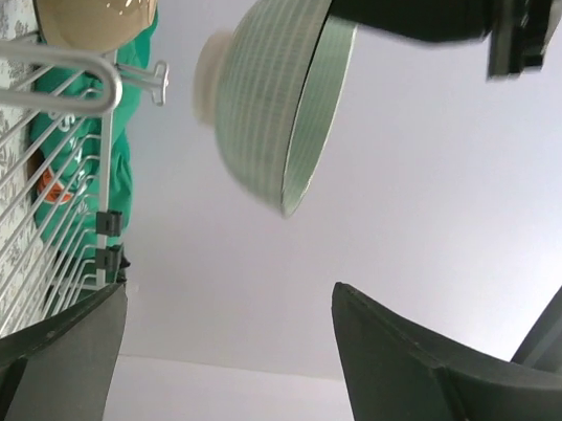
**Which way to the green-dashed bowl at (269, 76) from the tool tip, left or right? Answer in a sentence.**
Relative to my fingers, the green-dashed bowl at (269, 76) is on my right.

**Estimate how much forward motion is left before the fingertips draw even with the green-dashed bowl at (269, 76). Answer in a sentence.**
The axial distance from the jaws to the green-dashed bowl at (269, 76) is 5.8 cm.

